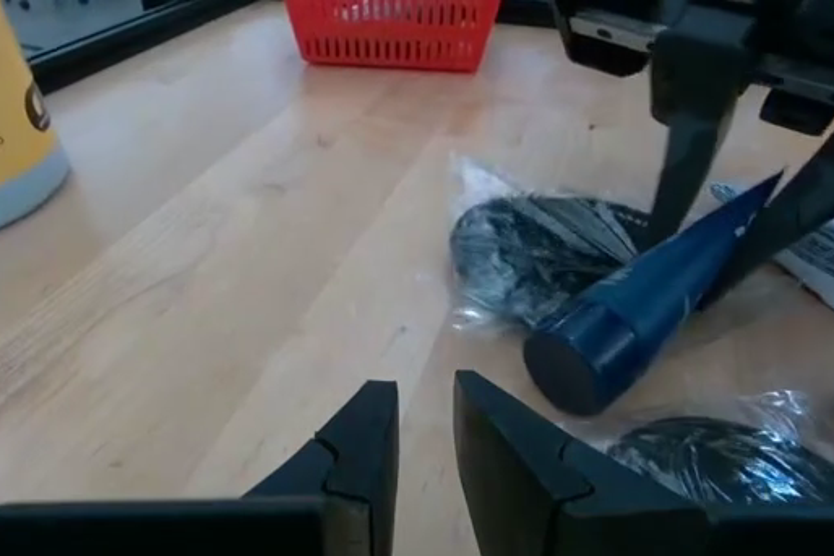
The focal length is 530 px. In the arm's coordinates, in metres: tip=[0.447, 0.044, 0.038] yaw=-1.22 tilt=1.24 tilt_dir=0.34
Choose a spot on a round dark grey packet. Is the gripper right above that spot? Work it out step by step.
Round dark grey packet: pixel (536, 245)
Where the gripper would land: (408, 495)
Error right in the image ≈ 0.053 m
Error up in the image ≈ 0.097 m
Image right, in the arm's axes = (cos(yaw), sin(yaw)) = (cos(-1.22), sin(-1.22)) = (0.344, -0.939)
Image up, in the arm's axes = (-sin(yaw), cos(yaw)) = (0.939, 0.344)
Move = error right * image right + error up * image up = 0.053 * (0.344, -0.939) + 0.097 * (0.939, 0.344) = (0.109, -0.016) m
New position = tip + move = (0.447, 0.044) + (0.109, -0.016) = (0.556, 0.028) m
Length of the move = sqrt(0.109^2 + (-0.016)^2) = 0.110 m
Lined up (within 0.02 m)? 0.110 >= 0.02, so no
